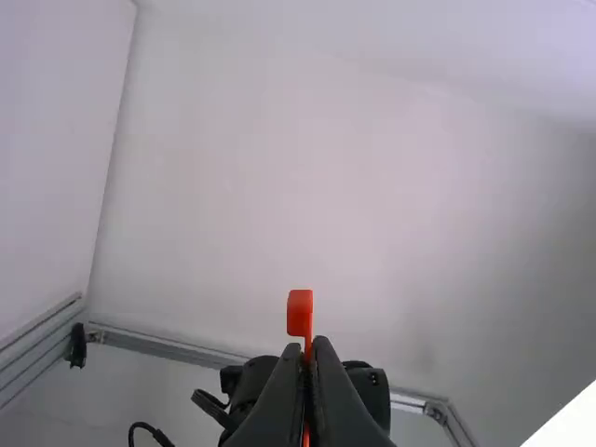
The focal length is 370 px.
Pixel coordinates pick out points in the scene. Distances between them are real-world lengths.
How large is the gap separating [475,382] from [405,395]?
21.2 centimetres

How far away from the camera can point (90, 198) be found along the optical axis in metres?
0.822

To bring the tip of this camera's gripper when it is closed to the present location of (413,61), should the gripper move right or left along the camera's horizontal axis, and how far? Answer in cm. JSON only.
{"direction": "right", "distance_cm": 22.5}

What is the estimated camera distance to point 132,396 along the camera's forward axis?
0.973m

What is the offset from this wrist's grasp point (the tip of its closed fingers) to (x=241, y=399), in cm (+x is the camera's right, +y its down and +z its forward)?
(-4.9, 9.6, 18.0)

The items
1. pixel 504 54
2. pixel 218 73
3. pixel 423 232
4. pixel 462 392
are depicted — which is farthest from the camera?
pixel 462 392

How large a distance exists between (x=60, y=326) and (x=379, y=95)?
2.886 ft

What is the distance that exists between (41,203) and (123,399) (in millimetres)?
604

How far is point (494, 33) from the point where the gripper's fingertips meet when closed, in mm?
645

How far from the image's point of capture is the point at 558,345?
0.989 m

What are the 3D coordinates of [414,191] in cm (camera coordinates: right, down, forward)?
(27.1, -8.9, 90.6)

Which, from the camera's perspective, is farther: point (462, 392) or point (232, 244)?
point (462, 392)

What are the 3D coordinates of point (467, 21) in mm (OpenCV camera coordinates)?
(245, -310, 544)

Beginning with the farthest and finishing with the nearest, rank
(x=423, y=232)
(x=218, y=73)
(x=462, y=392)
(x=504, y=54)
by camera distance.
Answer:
1. (x=462, y=392)
2. (x=423, y=232)
3. (x=218, y=73)
4. (x=504, y=54)

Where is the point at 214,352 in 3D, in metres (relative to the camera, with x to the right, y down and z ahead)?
(-0.234, 0.321, 0.927)

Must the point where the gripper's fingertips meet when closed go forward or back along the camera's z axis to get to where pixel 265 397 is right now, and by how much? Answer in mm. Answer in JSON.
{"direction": "back", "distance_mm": 30}

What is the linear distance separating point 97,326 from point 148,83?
604 mm

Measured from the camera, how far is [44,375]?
74.7 cm

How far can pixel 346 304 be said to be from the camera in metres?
0.950

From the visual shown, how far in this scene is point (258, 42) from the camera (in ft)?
2.730

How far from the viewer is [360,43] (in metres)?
0.729

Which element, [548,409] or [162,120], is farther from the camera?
[548,409]

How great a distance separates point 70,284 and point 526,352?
1.180 meters

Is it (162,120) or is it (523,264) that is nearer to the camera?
(162,120)

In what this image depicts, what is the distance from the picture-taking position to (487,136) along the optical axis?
0.890 m

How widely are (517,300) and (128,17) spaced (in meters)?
1.167

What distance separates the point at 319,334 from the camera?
3.158ft
